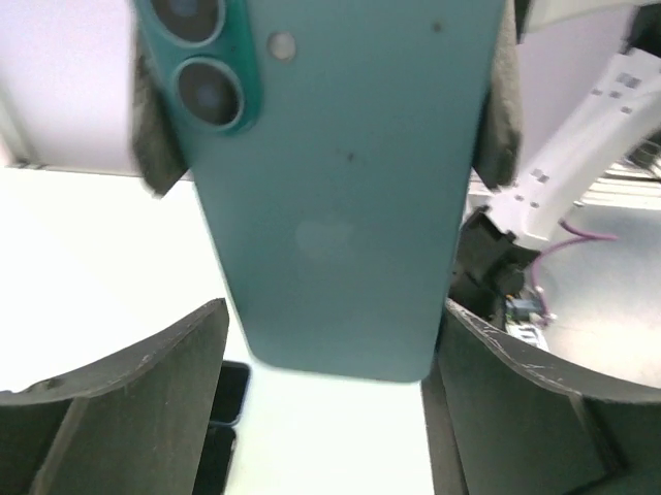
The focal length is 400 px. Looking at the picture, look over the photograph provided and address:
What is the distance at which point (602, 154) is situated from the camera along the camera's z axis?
0.370 metres

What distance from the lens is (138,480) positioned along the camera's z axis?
8.2 centimetres

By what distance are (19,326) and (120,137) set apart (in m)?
0.389

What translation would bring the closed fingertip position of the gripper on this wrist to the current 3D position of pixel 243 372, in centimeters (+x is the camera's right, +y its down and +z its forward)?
(-10.0, 12.0, 30.3)

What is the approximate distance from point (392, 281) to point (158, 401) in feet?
0.213

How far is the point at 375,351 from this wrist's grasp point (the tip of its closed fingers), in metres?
0.027

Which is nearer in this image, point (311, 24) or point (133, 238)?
point (311, 24)

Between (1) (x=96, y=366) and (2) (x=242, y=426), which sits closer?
(1) (x=96, y=366)

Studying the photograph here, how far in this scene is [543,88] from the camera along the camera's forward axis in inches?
25.41

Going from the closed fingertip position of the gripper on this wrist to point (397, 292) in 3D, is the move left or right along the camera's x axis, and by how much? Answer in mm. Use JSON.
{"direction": "right", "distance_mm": 20}

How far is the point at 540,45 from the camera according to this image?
60.2 centimetres

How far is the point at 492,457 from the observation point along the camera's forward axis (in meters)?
0.095

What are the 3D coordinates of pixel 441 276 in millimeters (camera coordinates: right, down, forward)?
(28, 7, 106)

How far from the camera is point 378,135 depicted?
0.269 ft

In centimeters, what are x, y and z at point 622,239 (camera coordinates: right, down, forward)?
(49.2, -1.9, 68.2)

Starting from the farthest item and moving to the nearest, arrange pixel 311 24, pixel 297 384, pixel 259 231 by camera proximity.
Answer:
pixel 297 384 > pixel 259 231 > pixel 311 24

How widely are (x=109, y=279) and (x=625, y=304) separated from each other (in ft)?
2.377

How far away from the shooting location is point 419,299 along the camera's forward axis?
114 millimetres

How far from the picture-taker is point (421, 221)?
0.309ft

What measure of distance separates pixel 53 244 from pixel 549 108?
80.4 cm

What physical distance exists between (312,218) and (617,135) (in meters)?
0.377

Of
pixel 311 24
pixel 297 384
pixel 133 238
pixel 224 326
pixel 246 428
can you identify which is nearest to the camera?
pixel 311 24

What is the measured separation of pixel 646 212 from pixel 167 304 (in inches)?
32.89

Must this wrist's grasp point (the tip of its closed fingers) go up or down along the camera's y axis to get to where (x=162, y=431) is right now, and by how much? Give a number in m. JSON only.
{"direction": "down", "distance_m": 0.025}

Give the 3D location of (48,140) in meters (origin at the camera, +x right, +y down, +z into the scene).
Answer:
(-0.527, -0.203, 0.735)

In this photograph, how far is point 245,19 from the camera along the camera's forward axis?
0.253 ft
